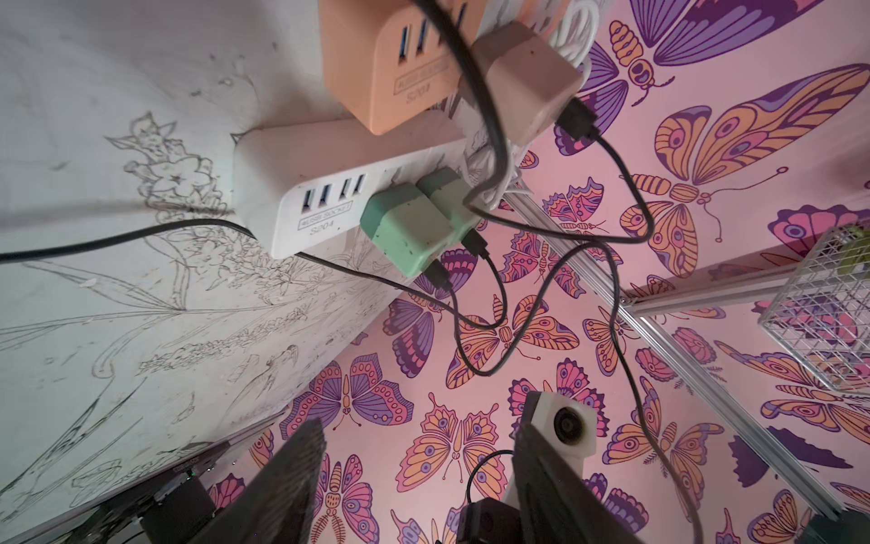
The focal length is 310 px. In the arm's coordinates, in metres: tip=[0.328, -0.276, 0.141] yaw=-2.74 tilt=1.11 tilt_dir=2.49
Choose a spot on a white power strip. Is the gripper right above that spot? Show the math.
White power strip: pixel (292, 189)
Going straight down, the gripper lands at: (181, 159)
Offset right in the picture ≈ 0.023 m
Offset up in the picture ≈ -0.011 m
Picture right, in the arm's axes = (cos(yaw), sin(yaw)) = (cos(-2.74), sin(-2.74)) = (-0.920, -0.391)
Picture up, in the arm's axes = (-sin(yaw), cos(yaw)) = (0.391, -0.920)
Move = offset right × picture right + offset up × picture up = 0.023 × (-0.920, -0.391) + (-0.011) × (0.391, -0.920) = (-0.025, 0.001) m
Target = tip + move = (0.328, -0.276) + (-0.025, 0.001) = (0.303, -0.275) m
Distance to move = √((-0.025)² + 0.001²) = 0.025 m
Lined up (within 0.02 m)? 0.025 ≥ 0.02, so no
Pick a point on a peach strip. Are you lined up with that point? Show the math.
Peach strip: pixel (377, 71)
Going straight down, the gripper lands at: (181, 159)
Offset right in the picture ≈ 0.072 m
Offset up in the picture ≈ 0.009 m
Picture right, in the arm's axes = (cos(yaw), sin(yaw)) = (cos(-2.74), sin(-2.74)) = (-0.920, -0.391)
Picture up, in the arm's axes = (-sin(yaw), cos(yaw)) = (0.391, -0.920)
Move = offset right × picture right + offset up × picture up = 0.072 × (-0.920, -0.391) + 0.009 × (0.391, -0.920) = (-0.063, -0.036) m
Target = tip + move = (0.328, -0.276) + (-0.063, -0.036) = (0.265, -0.312) m
Distance to move = √((-0.063)² + (-0.036)²) = 0.073 m
Lined up (within 0.02 m)? 0.073 ≥ 0.02, so no
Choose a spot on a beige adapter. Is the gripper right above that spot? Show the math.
Beige adapter: pixel (522, 80)
Going straight down, the gripper lands at: (181, 159)
Offset right in the picture ≈ 0.128 m
Offset up in the picture ≈ -0.014 m, ignoring height (the point only appears above the landing spot because of the viewpoint)
Picture right, in the arm's axes = (cos(yaw), sin(yaw)) = (cos(-2.74), sin(-2.74)) = (-0.920, -0.391)
Picture up, in the arm's axes = (-sin(yaw), cos(yaw)) = (0.391, -0.920)
Move = offset right × picture right + offset up × picture up = 0.128 × (-0.920, -0.391) + (-0.014) × (0.391, -0.920) = (-0.123, -0.037) m
Target = tip + move = (0.328, -0.276) + (-0.123, -0.037) = (0.205, -0.313) m
Distance to move = √((-0.123)² + (-0.037)²) = 0.128 m
Lined up (within 0.02 m)? 0.128 ≥ 0.02, so no
